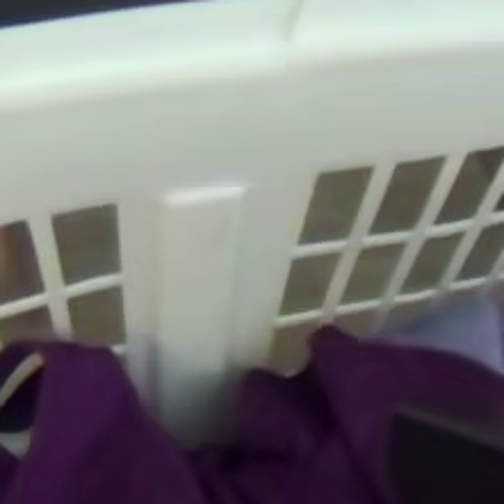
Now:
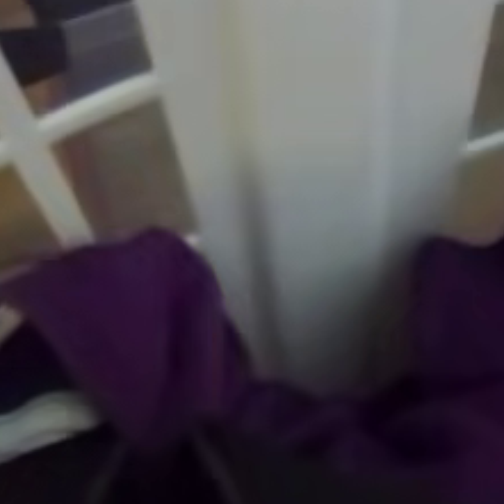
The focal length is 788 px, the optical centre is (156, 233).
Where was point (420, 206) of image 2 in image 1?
[247, 349]
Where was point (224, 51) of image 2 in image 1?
[150, 272]
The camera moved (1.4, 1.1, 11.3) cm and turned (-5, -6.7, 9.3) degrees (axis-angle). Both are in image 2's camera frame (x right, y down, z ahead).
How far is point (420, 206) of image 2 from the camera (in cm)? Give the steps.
Match in image 1: (247, 349)
Lens distortion: too large to triangulate
Depth by eye: about 12.0 cm
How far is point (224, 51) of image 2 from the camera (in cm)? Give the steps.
Match in image 1: (150, 272)
Lens distortion: small
Corrected for the turn = (150, 272) rotated by (5, 6.7, -9.3) degrees = (243, 196)
Parallax in y = 196 - 51 = 145 px
Pixels from centre = 196 - 233 = -37 px
Depth = (focal length * move down - pixels from centre * move ahead) / parallax = (788 * 1.1 - (-37) * 11.3) / 145 = (866.8 - (-418.1)) / 145 = 1284.9 / 145 = 8.9 cm
